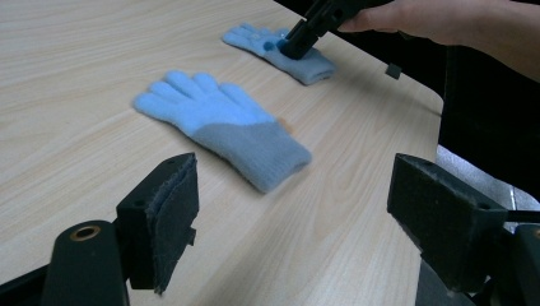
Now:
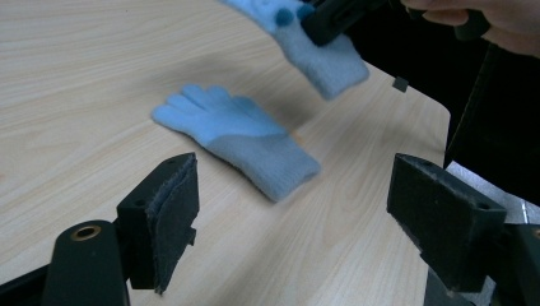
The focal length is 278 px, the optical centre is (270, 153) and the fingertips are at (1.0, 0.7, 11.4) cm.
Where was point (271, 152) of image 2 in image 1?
[260, 141]
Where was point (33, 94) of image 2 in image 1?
[2, 82]
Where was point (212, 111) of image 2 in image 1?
[197, 99]
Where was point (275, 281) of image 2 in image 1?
[264, 275]
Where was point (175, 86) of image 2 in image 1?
[158, 72]
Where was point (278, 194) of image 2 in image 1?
[267, 185]
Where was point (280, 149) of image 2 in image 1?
[270, 138]
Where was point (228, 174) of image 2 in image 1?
[215, 164]
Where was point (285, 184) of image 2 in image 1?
[275, 174]
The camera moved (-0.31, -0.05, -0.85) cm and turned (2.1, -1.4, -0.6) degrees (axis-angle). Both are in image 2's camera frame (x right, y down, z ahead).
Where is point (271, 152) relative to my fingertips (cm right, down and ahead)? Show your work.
In image 1: (260, 141)
Lens distortion: small
Corrected for the turn = (260, 141) rotated by (-2.1, 1.4, 0.6) degrees = (267, 151)
Disparity in x = 267 − 271 = -4 px, too small to triangulate
Depth ≈ 20.6 cm
Right of the camera = (x − centre x) × depth / focal length = (271 − 270) × 20.6 / 278 = 0.1 cm
Down from the camera = (y − centre y) × depth / focal length = (152 − 153) × 20.6 / 278 = -0.1 cm
Offset = (right, down, depth) − fingertips = (0.1, -0.1, 20.6) − (1.0, 0.7, 11.4) = (-0.9, -0.8, 9.2) cm
Between the fingers? no
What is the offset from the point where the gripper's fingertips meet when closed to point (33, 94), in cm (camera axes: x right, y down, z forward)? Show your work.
In image 1: (2, 82)
Lens distortion: small
Corrected for the turn = (2, 82) rotated by (-2.1, 1.4, 0.6) degrees = (18, 92)
Disparity in x = 18 − 33 = -15 px
Pixels from centre = 18 − 270 = -252 px
Depth = (focal length × move right − pixels from centre × move ahead) / disparity = (278 × (-0.31) − (-252) × (-0.85)) / (-15) = (-86.18 − 214.2) / (-15) = -300.38 / (-15) = 20.0 cm
Right of the camera ≈ -17.3 cm
Down from the camera ≈ -4.2 cm
Offset = (right, down, depth) − fingertips = (-17.3, -4.2, 20.0) − (1.0, 0.7, 11.4) = (-18.3, -4.9, 8.6) cm
Between the fingers? no
